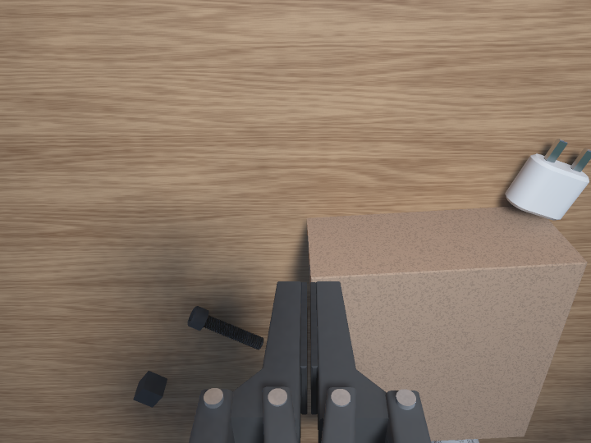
The estimated depth of the block near (150, 389) from the camera is 42.5 cm.
The camera sees the plug near (549, 183) at a depth of 30.7 cm.
The depth of the bolt near (222, 327) is 39.2 cm.
Between the spot at (86, 57) and the spot at (491, 441), the one more in the foreground is the spot at (86, 57).
From the viewpoint of this photo, the box near (453, 308) is 30.3 cm away.
The camera depth at the spot at (560, 9) is 27.2 cm.
